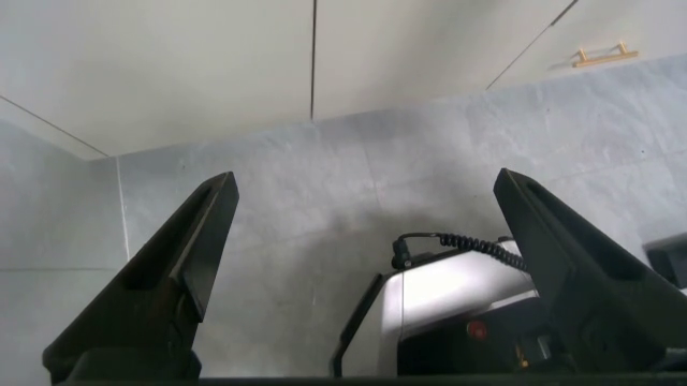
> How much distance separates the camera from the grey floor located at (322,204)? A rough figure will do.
Roughly 77 cm from the viewpoint.
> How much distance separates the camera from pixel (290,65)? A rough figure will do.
Roughly 48 cm from the viewpoint.
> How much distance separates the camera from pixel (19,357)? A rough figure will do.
Roughly 42 cm from the viewpoint.
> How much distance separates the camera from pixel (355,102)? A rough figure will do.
Roughly 65 cm from the viewpoint.
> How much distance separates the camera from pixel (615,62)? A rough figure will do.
Roughly 75 cm from the viewpoint.
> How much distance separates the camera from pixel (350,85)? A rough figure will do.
Roughly 58 cm from the viewpoint.
